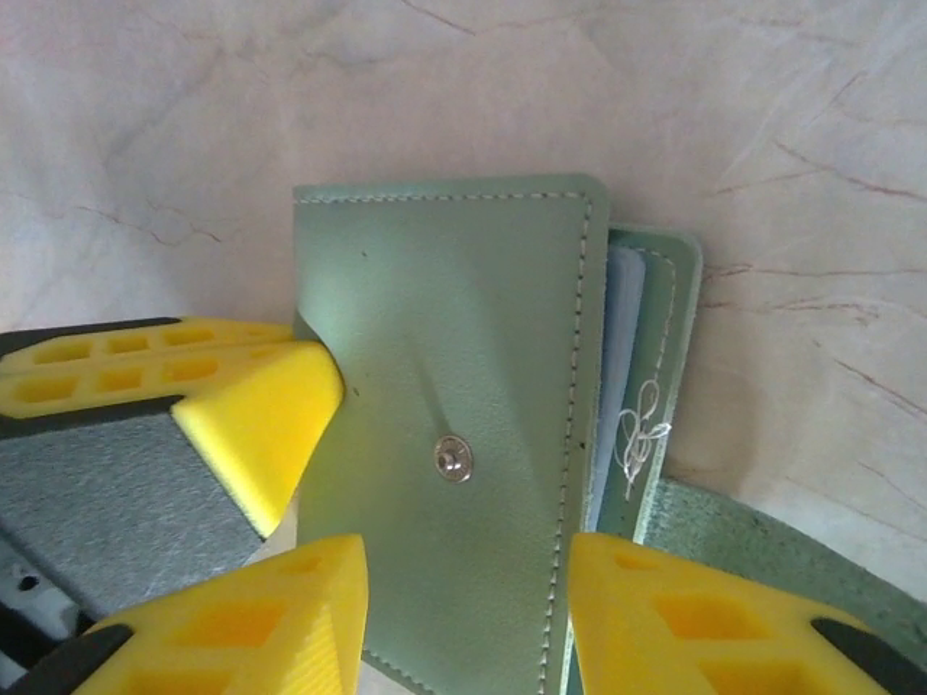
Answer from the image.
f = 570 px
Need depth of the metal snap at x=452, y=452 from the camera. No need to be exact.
That's 4 inches.

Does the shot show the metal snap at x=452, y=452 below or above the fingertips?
The metal snap at x=452, y=452 appears above the fingertips in the shot.

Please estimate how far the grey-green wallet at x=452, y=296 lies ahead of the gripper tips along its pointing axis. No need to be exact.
1 inch more.

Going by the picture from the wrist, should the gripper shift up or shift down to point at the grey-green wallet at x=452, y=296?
Shift up.

